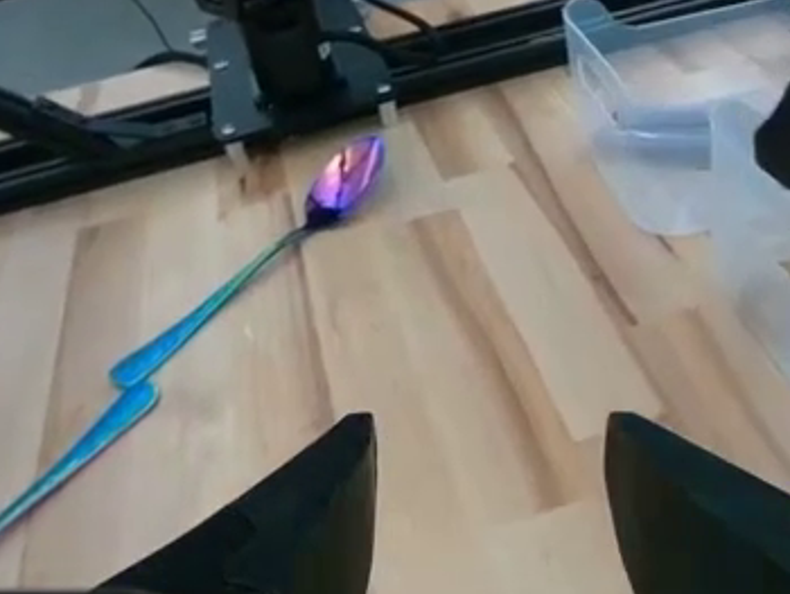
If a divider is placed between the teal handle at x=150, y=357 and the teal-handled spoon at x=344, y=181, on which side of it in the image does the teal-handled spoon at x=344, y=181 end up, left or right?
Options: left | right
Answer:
right
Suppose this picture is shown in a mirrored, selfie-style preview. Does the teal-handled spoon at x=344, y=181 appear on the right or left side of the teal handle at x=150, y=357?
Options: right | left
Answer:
left
